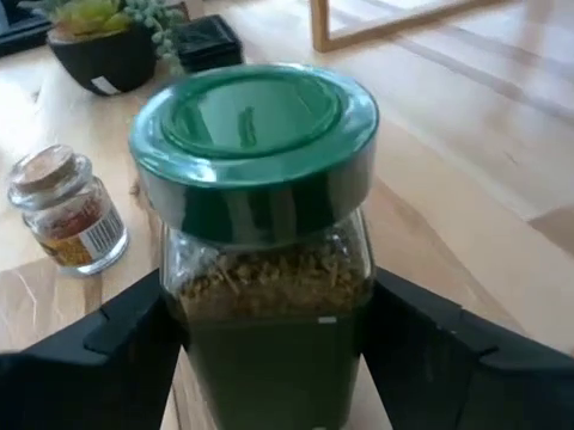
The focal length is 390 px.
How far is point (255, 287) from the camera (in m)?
0.071
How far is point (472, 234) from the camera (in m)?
0.162
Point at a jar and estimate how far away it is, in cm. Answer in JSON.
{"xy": [61, 197], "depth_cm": 16.9}
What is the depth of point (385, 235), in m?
0.172
